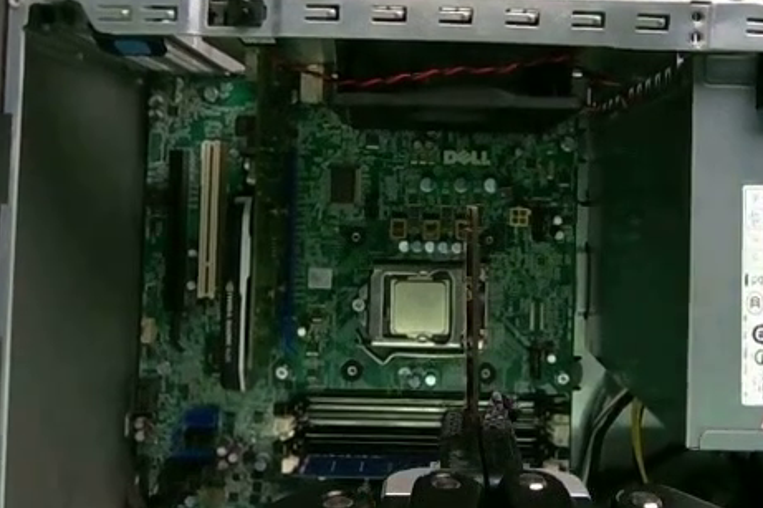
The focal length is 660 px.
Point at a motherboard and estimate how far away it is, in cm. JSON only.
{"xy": [307, 285], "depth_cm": 37.0}
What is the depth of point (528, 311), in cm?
37.2
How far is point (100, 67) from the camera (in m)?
0.318
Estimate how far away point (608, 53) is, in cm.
23.1
